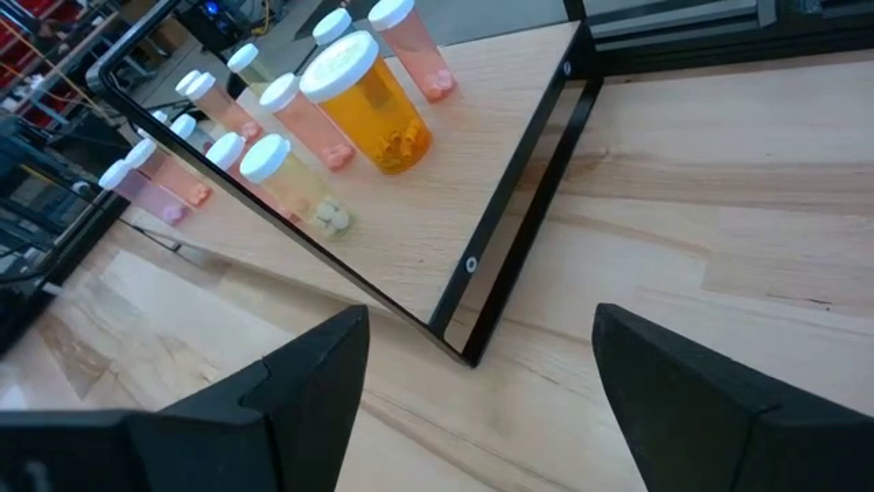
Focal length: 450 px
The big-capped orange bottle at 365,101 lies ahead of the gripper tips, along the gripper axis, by 11.7 cm.
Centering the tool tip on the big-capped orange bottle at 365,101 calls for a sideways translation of 4.2 cm to the left.
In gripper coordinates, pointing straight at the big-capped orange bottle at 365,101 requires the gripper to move up.
